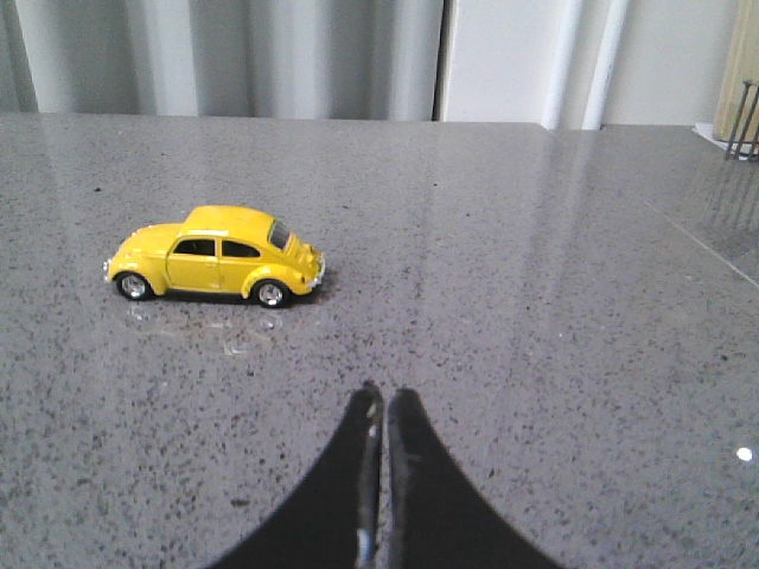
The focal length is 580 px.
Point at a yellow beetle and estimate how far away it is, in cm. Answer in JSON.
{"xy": [233, 249], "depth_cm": 29.1}
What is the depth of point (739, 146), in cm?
58.4
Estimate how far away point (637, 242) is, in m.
0.394
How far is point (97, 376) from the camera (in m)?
0.249
